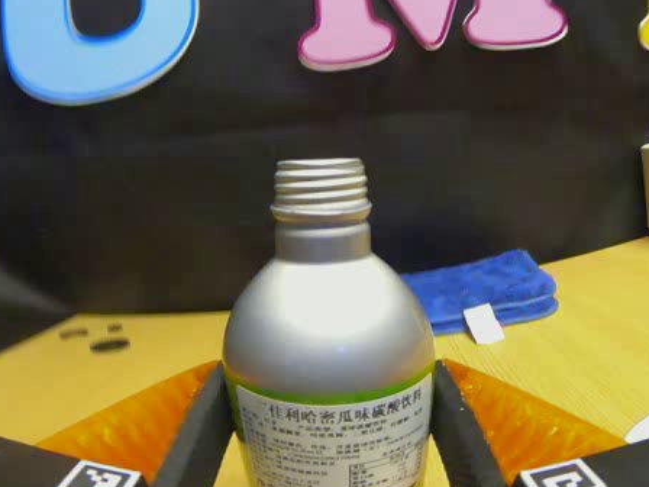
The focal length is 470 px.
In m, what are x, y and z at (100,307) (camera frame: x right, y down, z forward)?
(-0.327, 0.122, 0.627)

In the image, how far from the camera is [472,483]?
8.8 cm

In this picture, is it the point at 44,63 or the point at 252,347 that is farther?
the point at 44,63

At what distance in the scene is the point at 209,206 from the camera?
1.812 ft

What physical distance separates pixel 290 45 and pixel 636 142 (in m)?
0.488

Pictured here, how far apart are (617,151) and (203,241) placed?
0.566 meters

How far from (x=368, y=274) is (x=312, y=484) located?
0.072 m

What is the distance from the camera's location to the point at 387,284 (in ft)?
0.401

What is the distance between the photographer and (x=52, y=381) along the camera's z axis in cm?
42.4

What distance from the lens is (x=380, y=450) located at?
115 millimetres

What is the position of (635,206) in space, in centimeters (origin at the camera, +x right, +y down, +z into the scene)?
(44.9, -3.8, 56.3)

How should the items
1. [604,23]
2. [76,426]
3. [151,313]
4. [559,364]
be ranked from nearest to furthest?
1. [76,426]
2. [559,364]
3. [604,23]
4. [151,313]

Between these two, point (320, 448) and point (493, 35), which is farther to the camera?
point (493, 35)

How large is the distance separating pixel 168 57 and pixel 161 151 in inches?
5.05

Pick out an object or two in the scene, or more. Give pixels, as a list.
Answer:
- water bottle (329, 392)

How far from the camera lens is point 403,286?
0.421 ft

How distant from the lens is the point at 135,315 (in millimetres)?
629

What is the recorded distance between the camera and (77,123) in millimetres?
505
